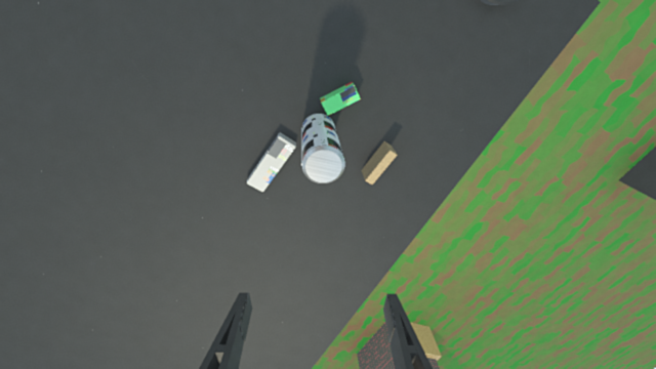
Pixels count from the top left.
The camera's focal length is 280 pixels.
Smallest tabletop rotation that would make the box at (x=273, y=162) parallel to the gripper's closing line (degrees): 55 deg
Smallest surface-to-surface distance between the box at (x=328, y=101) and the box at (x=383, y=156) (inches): 3.6 inches
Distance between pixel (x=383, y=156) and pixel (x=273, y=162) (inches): 7.1 inches
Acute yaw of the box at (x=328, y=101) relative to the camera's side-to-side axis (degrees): 26 deg
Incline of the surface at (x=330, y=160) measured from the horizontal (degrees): 0 deg
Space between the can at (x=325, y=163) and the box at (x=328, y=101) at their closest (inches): 0.2 inches
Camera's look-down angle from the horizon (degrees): 59 deg
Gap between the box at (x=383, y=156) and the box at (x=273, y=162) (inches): 4.9 inches
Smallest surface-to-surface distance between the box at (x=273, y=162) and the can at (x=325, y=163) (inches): 0.7 inches
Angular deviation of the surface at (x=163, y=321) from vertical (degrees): 90 deg
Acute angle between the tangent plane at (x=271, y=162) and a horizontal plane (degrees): 0 deg
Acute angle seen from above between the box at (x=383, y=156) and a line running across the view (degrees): 56 deg
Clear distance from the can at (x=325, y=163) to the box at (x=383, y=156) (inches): 3.2 inches
